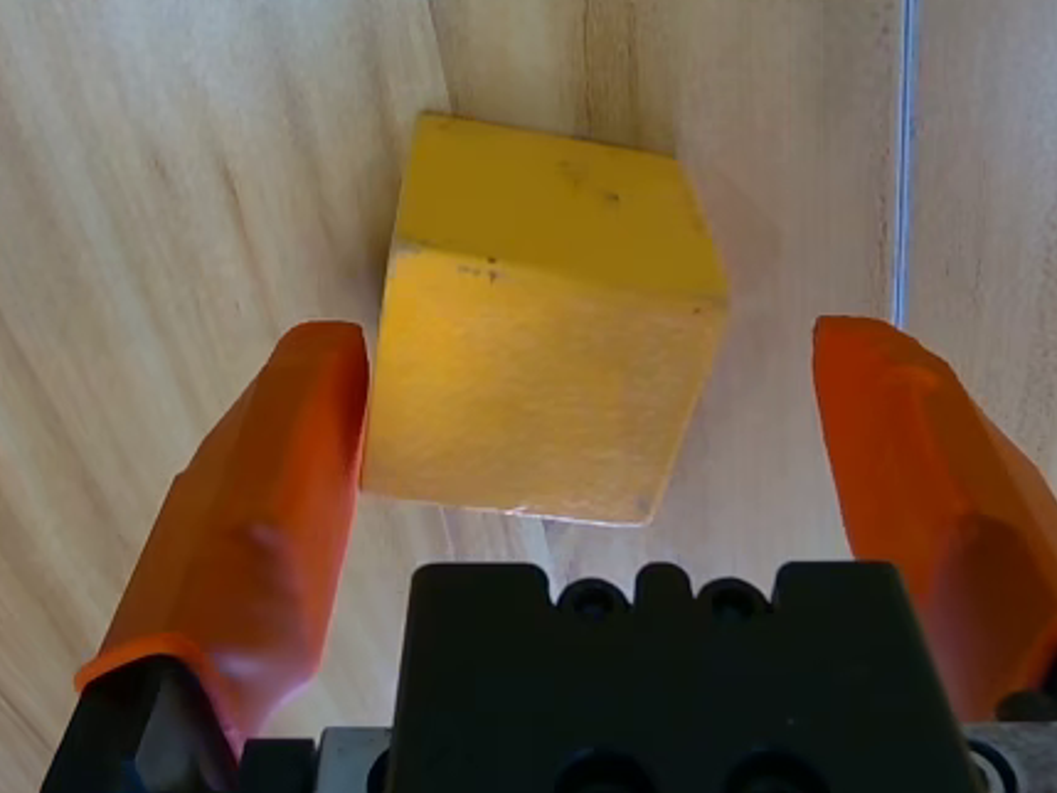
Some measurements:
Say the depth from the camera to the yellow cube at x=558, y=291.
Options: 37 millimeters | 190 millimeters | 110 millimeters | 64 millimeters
110 millimeters
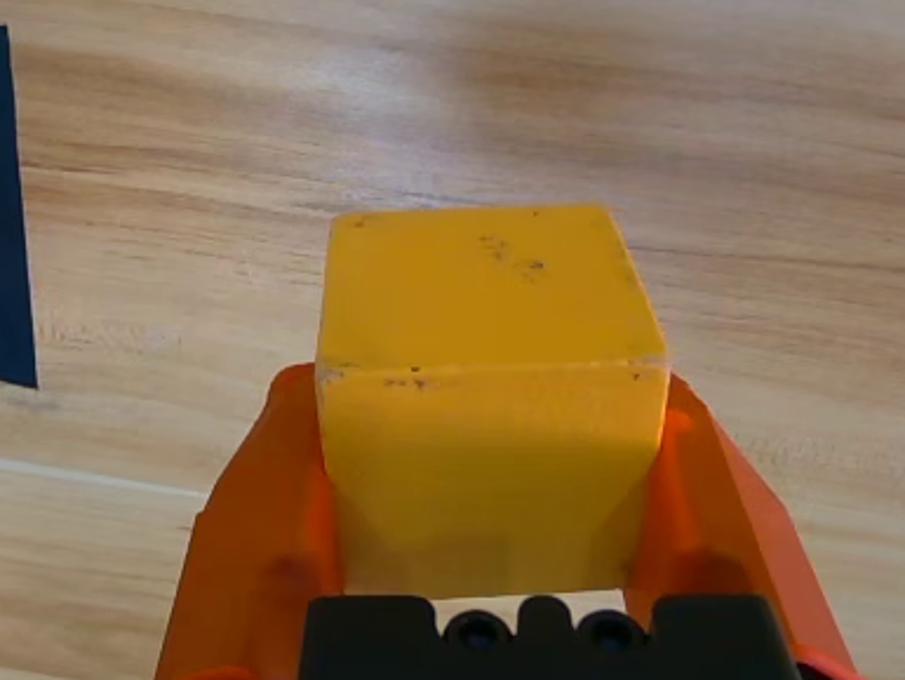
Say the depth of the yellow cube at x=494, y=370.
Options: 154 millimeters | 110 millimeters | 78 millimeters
110 millimeters
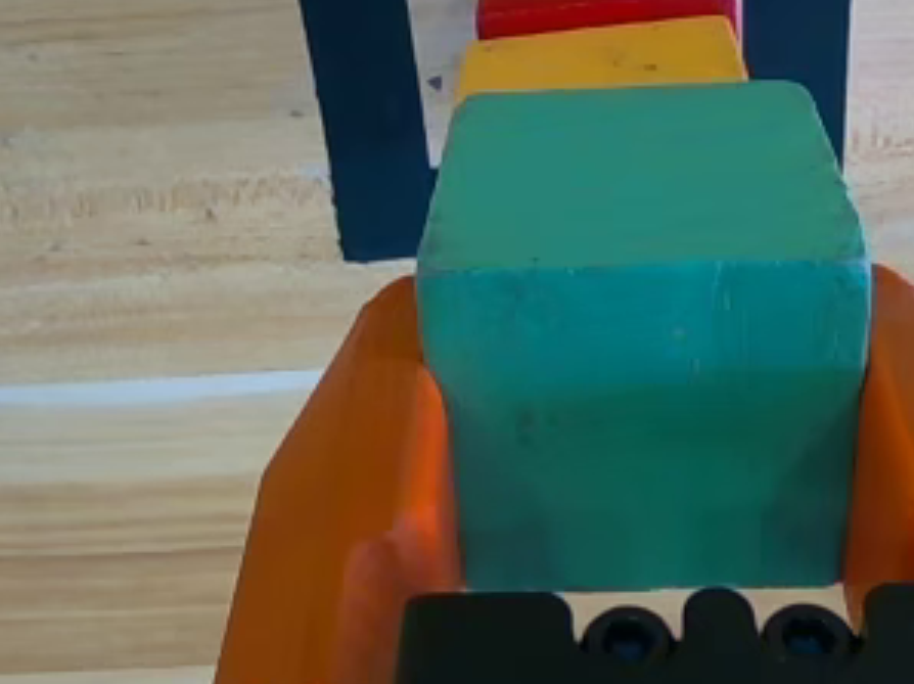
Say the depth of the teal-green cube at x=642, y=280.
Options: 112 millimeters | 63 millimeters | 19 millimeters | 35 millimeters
112 millimeters
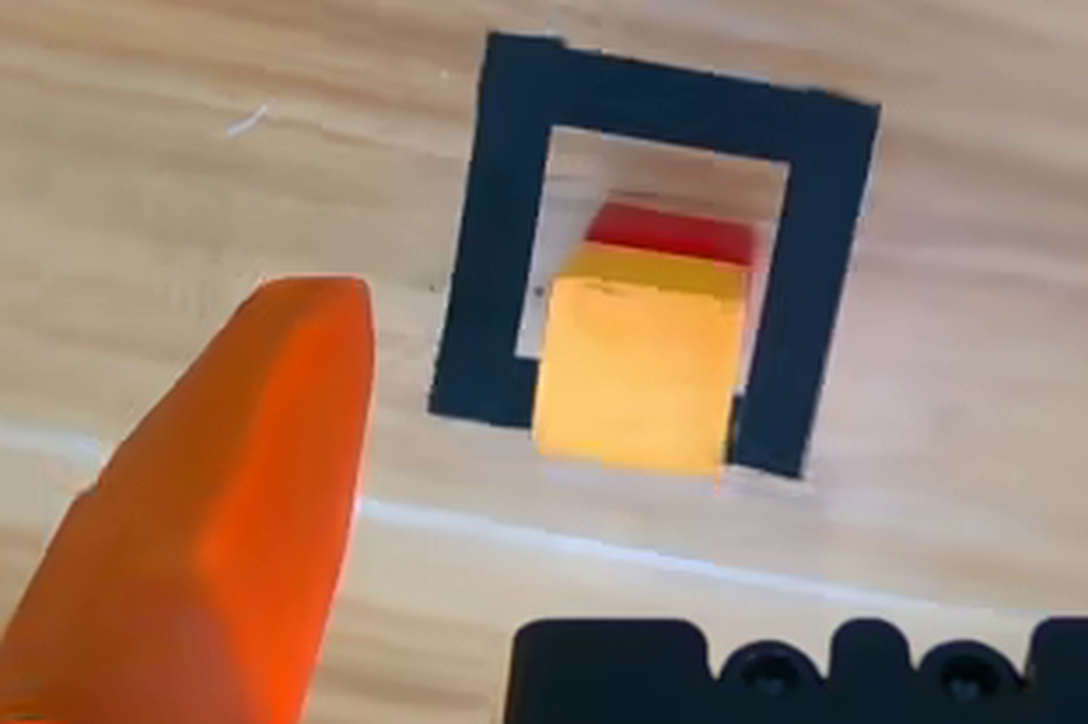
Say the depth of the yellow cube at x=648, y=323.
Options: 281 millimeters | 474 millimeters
281 millimeters
